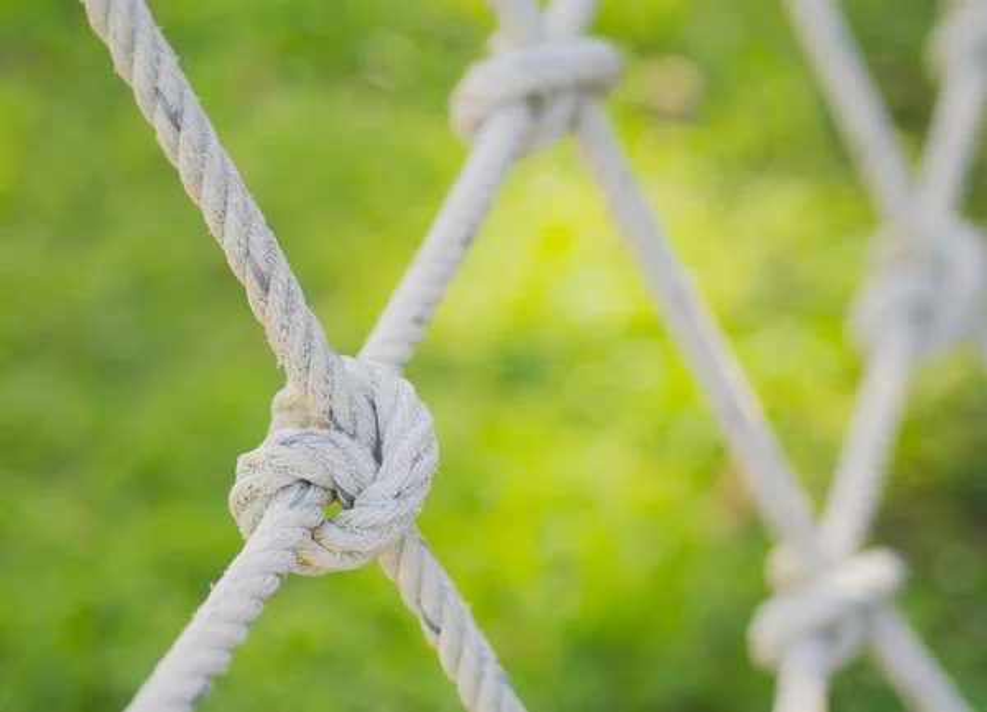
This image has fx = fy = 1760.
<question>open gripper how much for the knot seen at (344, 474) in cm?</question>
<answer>5.8 centimetres</answer>
